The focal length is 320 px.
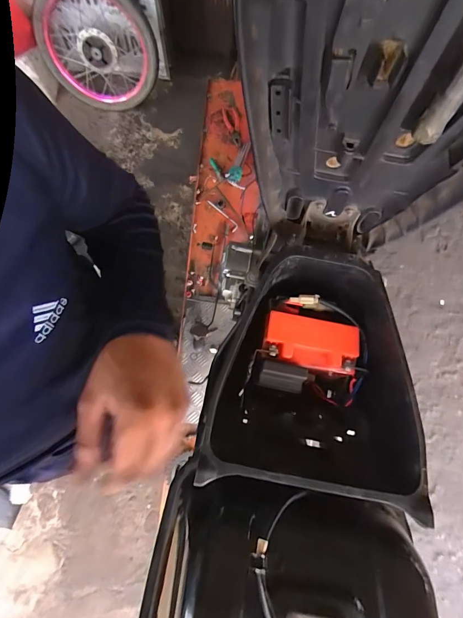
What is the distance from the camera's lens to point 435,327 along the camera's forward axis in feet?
5.036

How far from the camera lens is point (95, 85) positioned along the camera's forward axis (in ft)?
4.955

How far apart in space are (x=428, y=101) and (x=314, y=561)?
40.7 centimetres

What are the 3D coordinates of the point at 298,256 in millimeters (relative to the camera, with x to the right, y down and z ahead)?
(82, -66, 388)

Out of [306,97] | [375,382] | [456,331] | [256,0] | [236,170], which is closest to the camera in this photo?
[256,0]

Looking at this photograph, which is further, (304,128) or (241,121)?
(241,121)

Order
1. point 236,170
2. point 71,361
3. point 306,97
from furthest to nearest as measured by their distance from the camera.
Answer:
point 236,170 → point 71,361 → point 306,97

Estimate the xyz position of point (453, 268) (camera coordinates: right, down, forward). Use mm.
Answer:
(1140, -211, 1625)

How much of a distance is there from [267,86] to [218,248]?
818mm

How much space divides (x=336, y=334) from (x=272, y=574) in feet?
0.810

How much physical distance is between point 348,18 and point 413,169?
0.555ft

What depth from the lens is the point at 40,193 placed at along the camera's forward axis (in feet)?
0.791

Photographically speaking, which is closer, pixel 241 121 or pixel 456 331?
pixel 241 121

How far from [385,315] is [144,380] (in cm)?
28.7

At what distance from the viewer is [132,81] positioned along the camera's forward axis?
1.497m

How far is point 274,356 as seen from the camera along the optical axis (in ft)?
1.306

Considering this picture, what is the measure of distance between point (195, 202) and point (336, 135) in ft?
2.896

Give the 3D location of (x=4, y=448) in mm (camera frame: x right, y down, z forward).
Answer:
(-207, 126, 299)

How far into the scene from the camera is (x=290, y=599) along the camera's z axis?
0.269 m

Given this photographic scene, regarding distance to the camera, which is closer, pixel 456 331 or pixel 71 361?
pixel 71 361

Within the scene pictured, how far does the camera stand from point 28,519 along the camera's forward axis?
1.307m

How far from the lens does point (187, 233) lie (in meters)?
1.561

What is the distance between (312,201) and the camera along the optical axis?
40.0 cm
